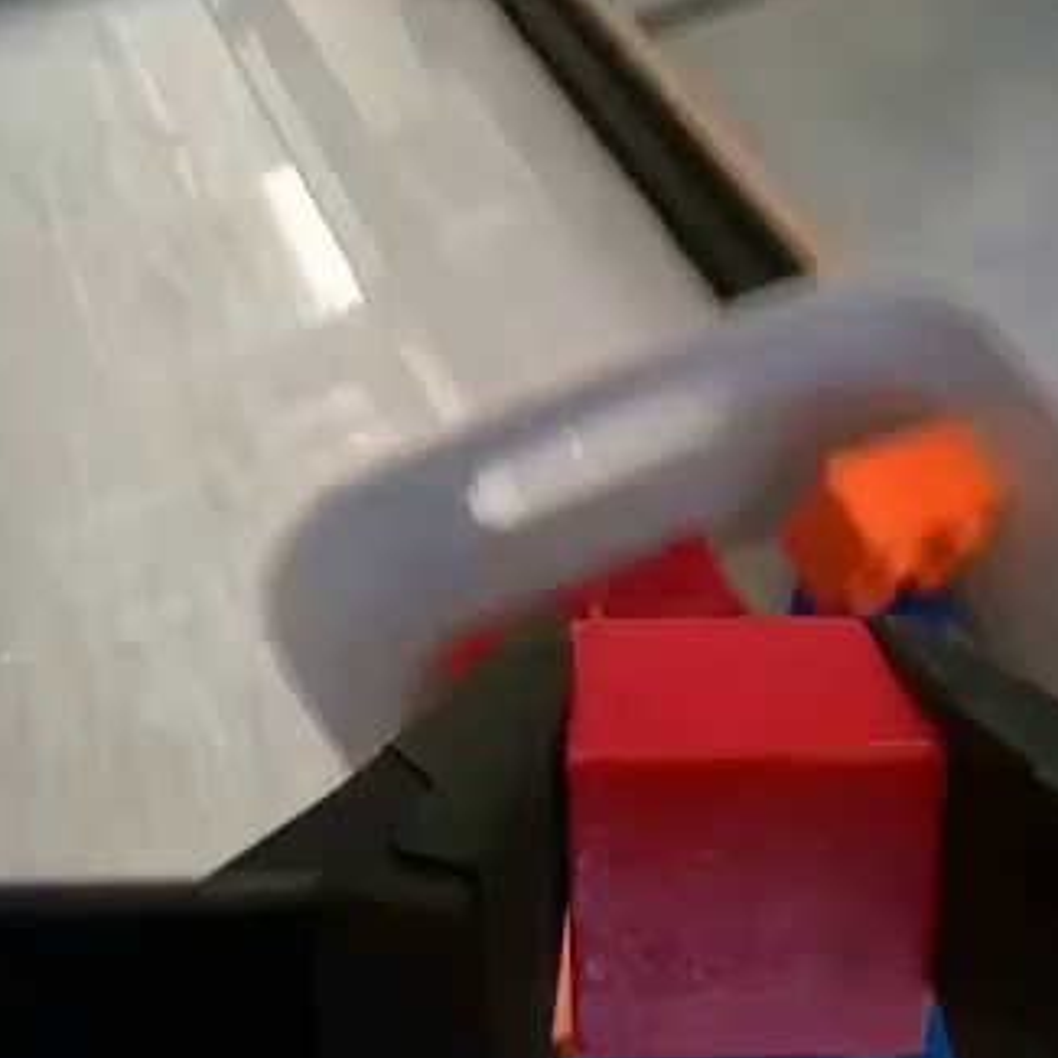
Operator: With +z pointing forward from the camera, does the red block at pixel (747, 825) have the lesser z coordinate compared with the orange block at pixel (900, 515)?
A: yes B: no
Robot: A
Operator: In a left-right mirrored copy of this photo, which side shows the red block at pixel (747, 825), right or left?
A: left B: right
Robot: A
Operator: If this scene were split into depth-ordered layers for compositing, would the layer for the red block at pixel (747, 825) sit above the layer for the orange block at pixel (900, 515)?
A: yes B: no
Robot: A
